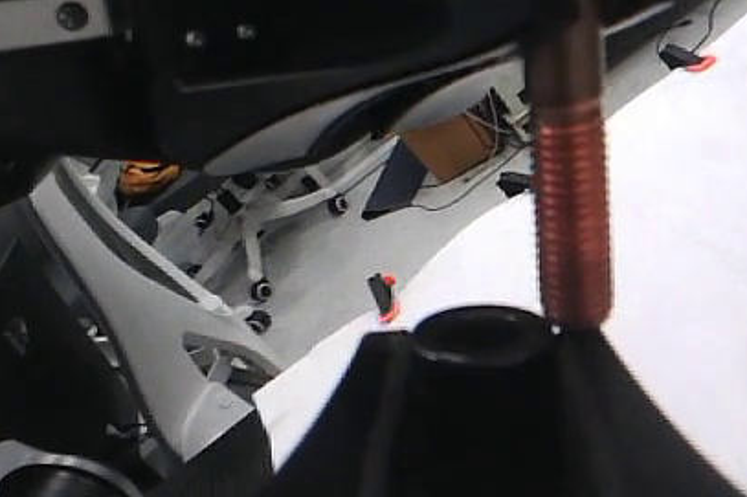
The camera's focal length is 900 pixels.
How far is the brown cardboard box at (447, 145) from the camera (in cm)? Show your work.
Real size: about 22.0 cm
Endpoints: (420, 159), (486, 126)
Size in pixels = sqrt((486 - 420)^2 + (159 - 126)^2) = 74 px
Distance = focal length * real size / size in pixels = 900 * 22.0 / 74 = 267.6 cm
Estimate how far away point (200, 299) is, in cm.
119.2
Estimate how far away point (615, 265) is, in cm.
57.2
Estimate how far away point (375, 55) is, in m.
0.13
